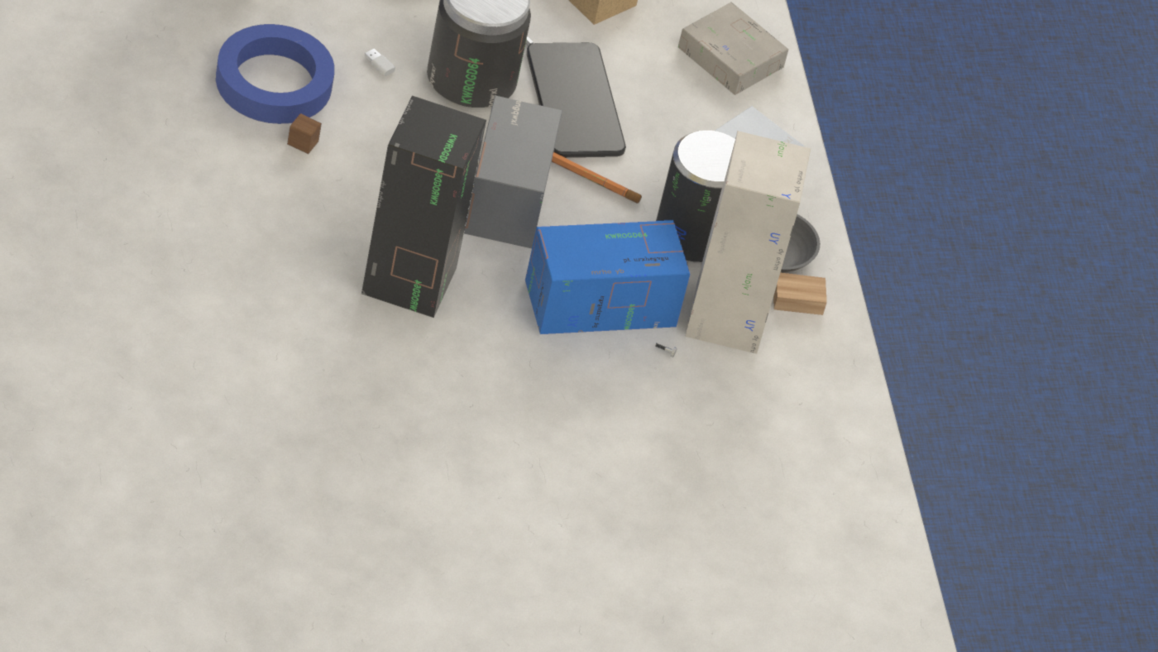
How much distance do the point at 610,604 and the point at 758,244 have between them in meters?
0.367

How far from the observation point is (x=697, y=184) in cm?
378.1

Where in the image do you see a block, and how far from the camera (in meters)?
[800, 294], 3.828 meters

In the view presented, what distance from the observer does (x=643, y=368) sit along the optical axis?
3.756m

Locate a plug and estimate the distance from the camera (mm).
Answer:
[380, 62], 3963 mm

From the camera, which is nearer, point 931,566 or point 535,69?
point 931,566

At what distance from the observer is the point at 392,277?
12.253 feet

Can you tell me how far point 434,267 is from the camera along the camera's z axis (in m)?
3.710

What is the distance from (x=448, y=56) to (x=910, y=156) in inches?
57.00

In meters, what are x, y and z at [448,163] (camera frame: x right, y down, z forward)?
(-0.115, -0.144, 3.616)

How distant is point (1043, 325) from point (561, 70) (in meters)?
1.263

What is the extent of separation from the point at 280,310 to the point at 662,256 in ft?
1.159

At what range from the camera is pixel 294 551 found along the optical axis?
11.628 feet

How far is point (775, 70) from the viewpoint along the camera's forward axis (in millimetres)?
4052

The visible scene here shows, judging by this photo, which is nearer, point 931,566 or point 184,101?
point 931,566

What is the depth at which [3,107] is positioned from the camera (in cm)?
385.1

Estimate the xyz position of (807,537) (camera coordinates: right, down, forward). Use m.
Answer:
(0.204, 0.189, 3.650)

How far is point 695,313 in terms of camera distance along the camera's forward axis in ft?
12.358
